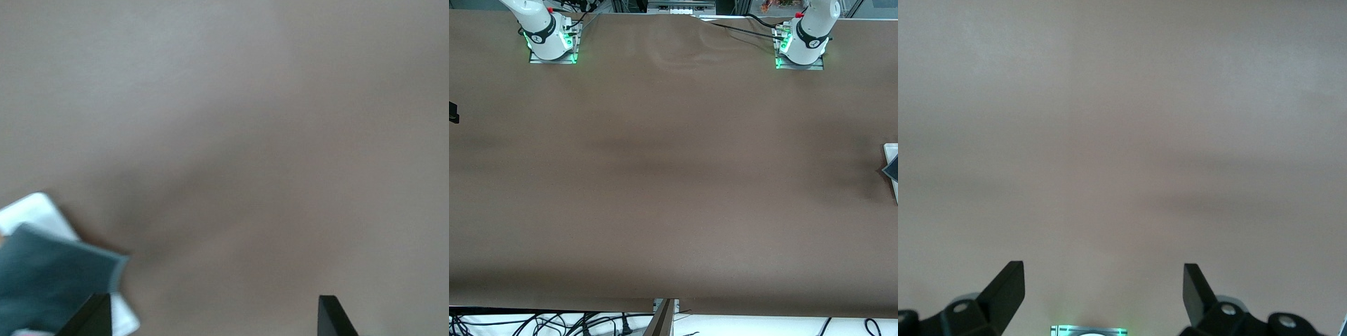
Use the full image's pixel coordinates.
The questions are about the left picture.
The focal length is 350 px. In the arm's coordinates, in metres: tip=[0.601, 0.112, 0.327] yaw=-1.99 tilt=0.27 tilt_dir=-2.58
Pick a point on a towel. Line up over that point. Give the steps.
Towel: pixel (33, 287)
Spot straight below the gripper: (177, 160)
Offset right in the picture: about -0.167 m
Offset up in the picture: about -0.110 m
Picture right, in the arm's axes = (cos(yaw), sin(yaw)) = (cos(-1.99), sin(-1.99)) = (-0.407, -0.913)
Picture up, in the arm's axes = (-sin(yaw), cos(yaw)) = (0.913, -0.407)
Move = offset right * picture right + offset up * picture up = -0.167 * (-0.407, -0.913) + (-0.110) * (0.913, -0.407) = (-0.032, 0.197) m
New position = tip + move = (0.601, 0.112) + (-0.032, 0.197) = (0.569, 0.309) m
Length of the move = sqrt((-0.032)^2 + 0.197^2) = 0.200 m
Lined up before moving (within 0.02 m)? 0.200 >= 0.02, so no
